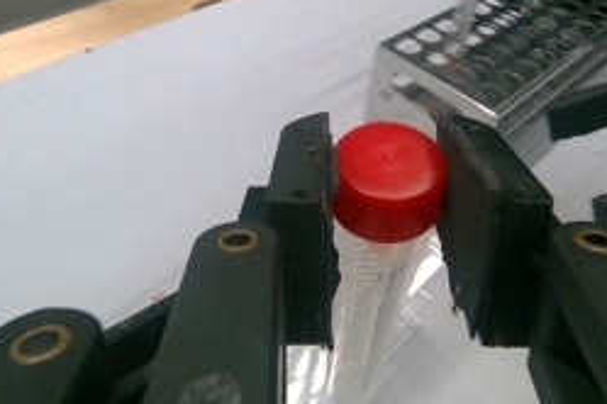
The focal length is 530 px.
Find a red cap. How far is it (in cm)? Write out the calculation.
Position in the image: (391, 171)
Edge pixels: (385, 242), (394, 123)
Span in pixels = √((394 - 385)² + (242 - 123)²) = 119 px
Actual span ≈ 2.3 cm
Distance from the camera = focal length × actual span / span in pixels = 530 × 2.3 / 119 = 10.2 cm
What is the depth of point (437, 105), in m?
0.373
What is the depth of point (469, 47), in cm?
38.7
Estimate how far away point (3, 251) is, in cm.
31.4
